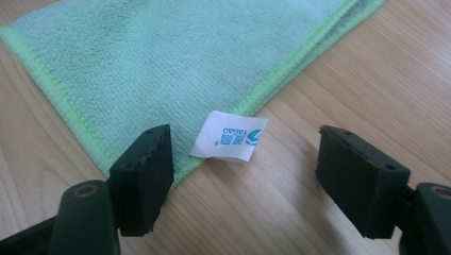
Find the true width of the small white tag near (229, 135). Roughly 24 mm
